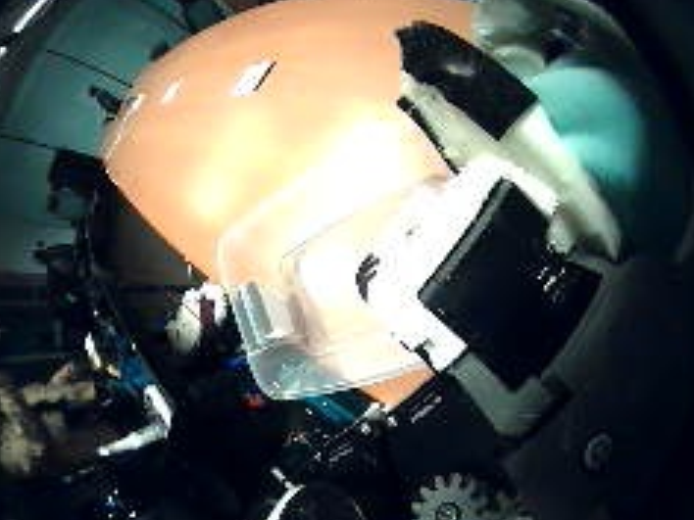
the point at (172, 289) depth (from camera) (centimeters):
106.7
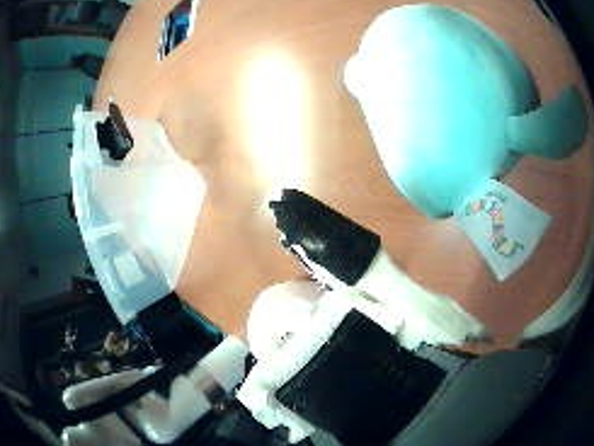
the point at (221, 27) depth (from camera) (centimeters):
15.2
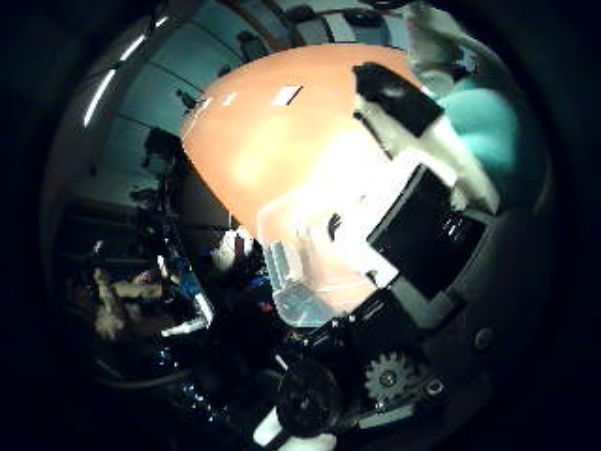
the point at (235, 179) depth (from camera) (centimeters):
70.9
